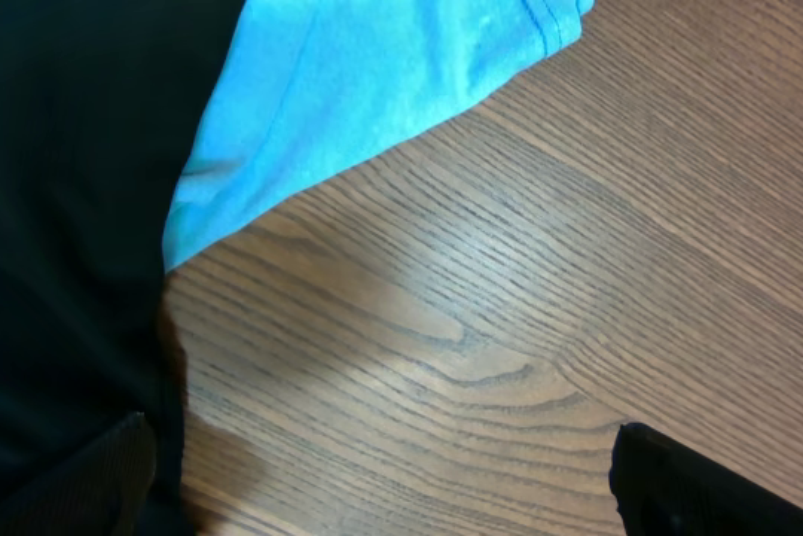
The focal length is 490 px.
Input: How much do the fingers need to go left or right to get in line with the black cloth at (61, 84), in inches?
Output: 4.9 in left
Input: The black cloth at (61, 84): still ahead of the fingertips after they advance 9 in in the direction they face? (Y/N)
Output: N
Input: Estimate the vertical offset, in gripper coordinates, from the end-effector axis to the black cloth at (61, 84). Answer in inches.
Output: 2.2 in up
